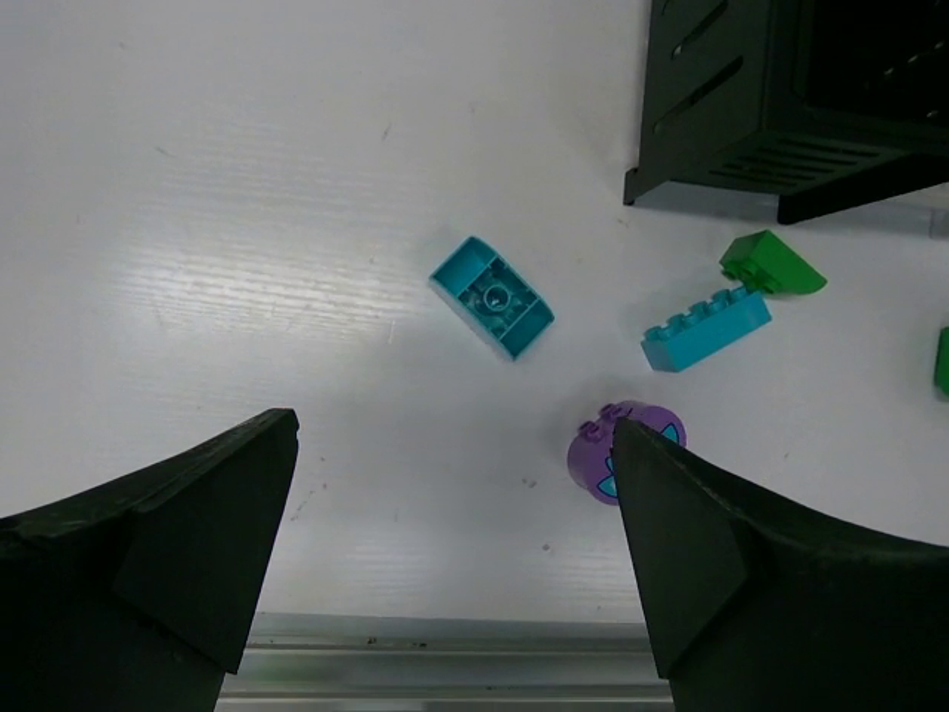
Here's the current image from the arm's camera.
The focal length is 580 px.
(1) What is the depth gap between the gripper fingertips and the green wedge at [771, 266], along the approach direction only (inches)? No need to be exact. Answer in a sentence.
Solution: The approach depth from the fingertips to the green wedge at [771, 266] is about 6 in.
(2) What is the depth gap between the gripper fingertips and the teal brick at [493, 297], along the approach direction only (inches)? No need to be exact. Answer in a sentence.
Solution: The approach depth from the fingertips to the teal brick at [493, 297] is about 5 in.
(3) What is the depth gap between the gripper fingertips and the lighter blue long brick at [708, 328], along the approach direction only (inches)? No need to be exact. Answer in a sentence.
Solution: The approach depth from the fingertips to the lighter blue long brick at [708, 328] is about 5 in.
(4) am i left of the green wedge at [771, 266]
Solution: Yes
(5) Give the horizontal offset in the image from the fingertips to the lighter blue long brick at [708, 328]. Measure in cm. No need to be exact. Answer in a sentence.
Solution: Centering the tool tip on the lighter blue long brick at [708, 328] calls for a sideways translation of 13 cm right.
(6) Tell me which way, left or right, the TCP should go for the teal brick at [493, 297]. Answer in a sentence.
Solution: In this image, the teal brick at [493, 297] sits on the gripper's right.
